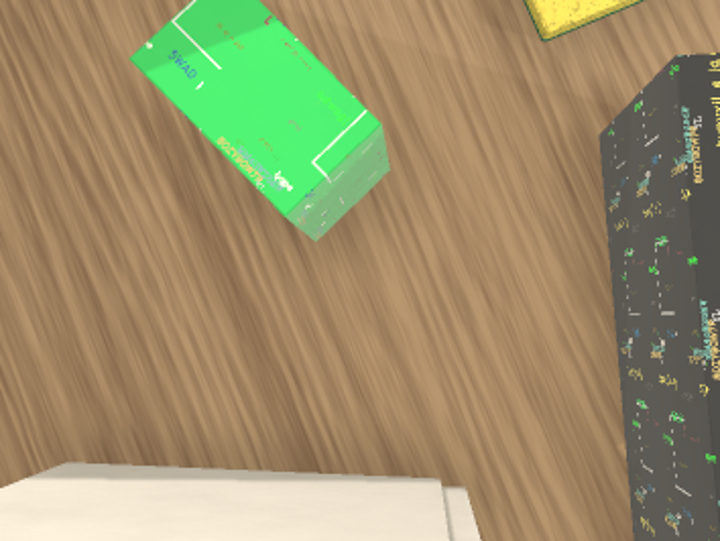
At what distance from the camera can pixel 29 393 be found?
665 millimetres

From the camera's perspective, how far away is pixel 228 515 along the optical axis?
1.664 ft

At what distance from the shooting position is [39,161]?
671 mm

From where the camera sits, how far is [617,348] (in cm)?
64.8

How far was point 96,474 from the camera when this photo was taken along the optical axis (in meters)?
0.617

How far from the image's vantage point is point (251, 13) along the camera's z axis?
1.678 feet

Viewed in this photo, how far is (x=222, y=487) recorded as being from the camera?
1.934 feet

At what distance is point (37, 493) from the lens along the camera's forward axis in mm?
550

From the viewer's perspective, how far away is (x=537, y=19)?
642 millimetres
